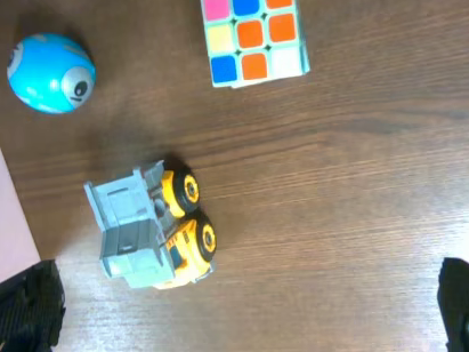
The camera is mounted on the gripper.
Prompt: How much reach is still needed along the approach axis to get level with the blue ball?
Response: About 186 millimeters.

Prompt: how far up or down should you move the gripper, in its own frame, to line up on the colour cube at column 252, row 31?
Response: 41 millimeters up.

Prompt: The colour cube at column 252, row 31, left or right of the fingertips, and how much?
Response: 6 millimeters to the right.

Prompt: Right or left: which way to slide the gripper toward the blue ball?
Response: Left.

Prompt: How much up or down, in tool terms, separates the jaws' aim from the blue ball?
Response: 14 millimeters up.

